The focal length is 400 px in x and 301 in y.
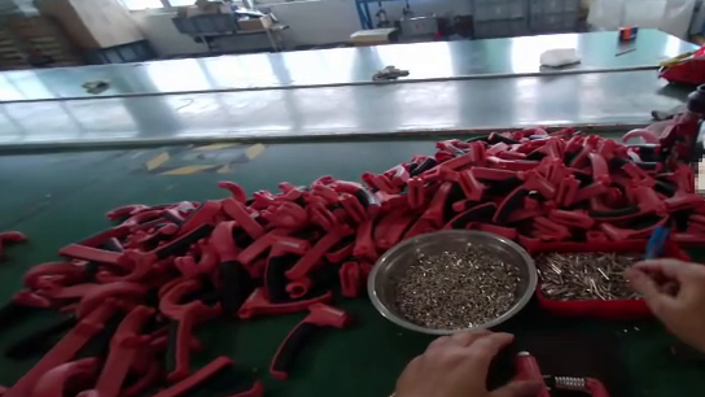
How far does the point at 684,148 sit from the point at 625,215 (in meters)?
0.195

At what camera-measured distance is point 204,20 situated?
655.3 centimetres

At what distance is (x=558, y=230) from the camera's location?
46.5 centimetres

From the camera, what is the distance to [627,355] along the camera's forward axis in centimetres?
33.7

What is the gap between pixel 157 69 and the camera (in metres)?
6.586

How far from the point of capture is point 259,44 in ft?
20.887

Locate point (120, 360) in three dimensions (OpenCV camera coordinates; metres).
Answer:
(-0.218, 0.211, 0.459)

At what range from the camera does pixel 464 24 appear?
478.1cm

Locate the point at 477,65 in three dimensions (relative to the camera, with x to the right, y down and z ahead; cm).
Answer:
(191.8, -269.9, 591.6)

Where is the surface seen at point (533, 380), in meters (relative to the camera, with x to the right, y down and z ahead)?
(0.151, 0.204, 0.309)

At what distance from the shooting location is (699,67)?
928 mm

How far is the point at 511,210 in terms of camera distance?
19.63 inches

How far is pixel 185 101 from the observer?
755.3 centimetres
